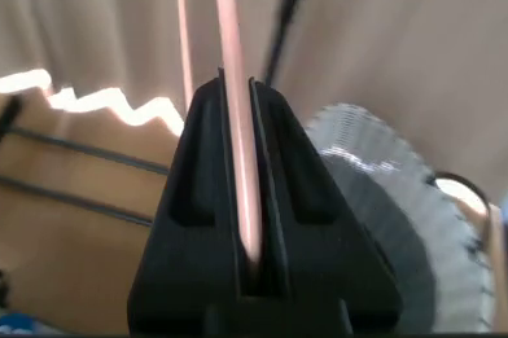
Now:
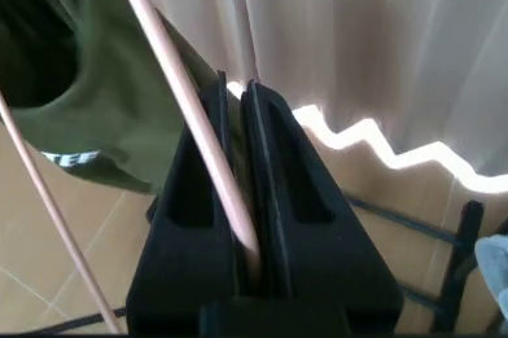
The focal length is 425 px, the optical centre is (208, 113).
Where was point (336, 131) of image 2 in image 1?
[136, 108]
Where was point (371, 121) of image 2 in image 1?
[165, 97]
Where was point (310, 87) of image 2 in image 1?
[110, 67]
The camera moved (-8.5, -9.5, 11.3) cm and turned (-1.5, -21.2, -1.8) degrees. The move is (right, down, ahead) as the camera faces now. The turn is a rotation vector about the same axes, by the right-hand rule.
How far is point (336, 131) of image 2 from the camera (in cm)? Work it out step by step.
Same point in image 1: (136, 108)
Lens distortion: small
With the camera's turn undone = (136, 108) rotated by (1.5, 21.2, 1.8) degrees = (295, 97)
Disparity in x = 295 - 336 = -41 px
Pixels from centre = 295 - 208 = 87 px
Depth = (focal length × move right - pixels from centre × move ahead) / disparity = (425 × (-8.5) - 87 × 11.3) / (-41) = (-3612.5 - 983.1) / (-41) = -4595.6 / (-41) = 112.1 cm
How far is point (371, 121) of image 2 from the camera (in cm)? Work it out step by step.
Same point in image 1: (165, 97)
Lens distortion: small
With the camera's turn undone = (165, 97) rotated by (1.5, 21.2, 1.8) degrees = (326, 86)
Disparity in x = 326 - 371 = -45 px
Pixels from centre = 326 - 208 = 118 px
Depth = (focal length × move right - pixels from centre × move ahead) / disparity = (425 × (-8.5) - 118 × 11.3) / (-45) = (-3612.5 - 1333.4) / (-45) = -4945.9 / (-45) = 109.9 cm
